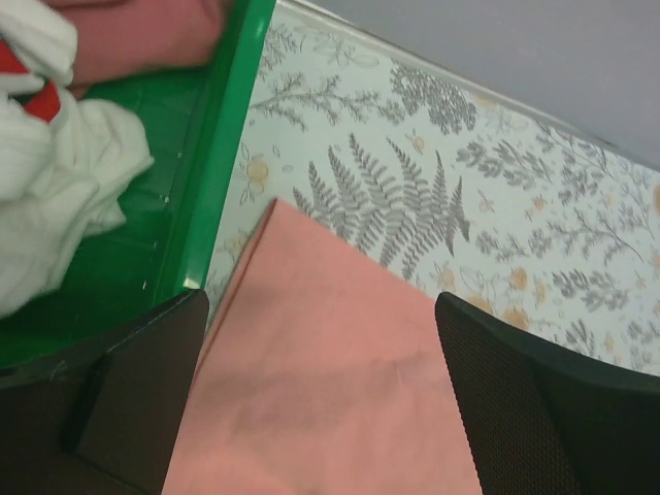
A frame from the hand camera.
1. If the arm reached for the image centre instead of the green hard-plastic tray at (125, 270), which way would it need to shift to reach the green hard-plastic tray at (125, 270), right or left?
Options: left | right
left
2. If this photo were printed on thin paper and viewed from the back against a light, which side would the green hard-plastic tray at (125, 270) be on, right or left?
Options: right | left
right
